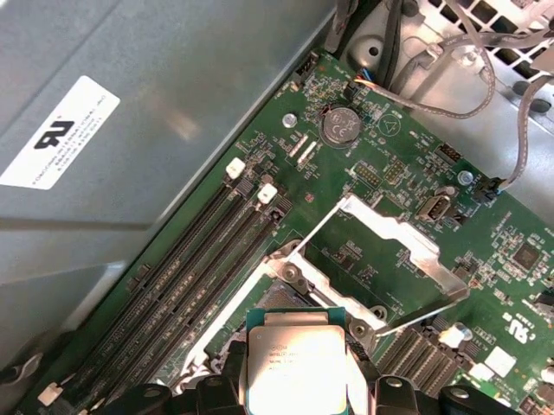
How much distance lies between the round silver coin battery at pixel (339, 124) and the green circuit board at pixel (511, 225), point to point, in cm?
about 10.8 cm
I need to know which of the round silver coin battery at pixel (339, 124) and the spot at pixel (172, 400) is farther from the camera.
the round silver coin battery at pixel (339, 124)
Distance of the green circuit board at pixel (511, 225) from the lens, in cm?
about 18.4 cm
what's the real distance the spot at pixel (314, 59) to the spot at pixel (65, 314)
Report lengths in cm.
about 18.3 cm
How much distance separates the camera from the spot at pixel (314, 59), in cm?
about 18.2 cm
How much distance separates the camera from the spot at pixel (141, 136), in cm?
about 10.8 cm
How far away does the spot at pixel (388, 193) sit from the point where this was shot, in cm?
about 18.6 cm
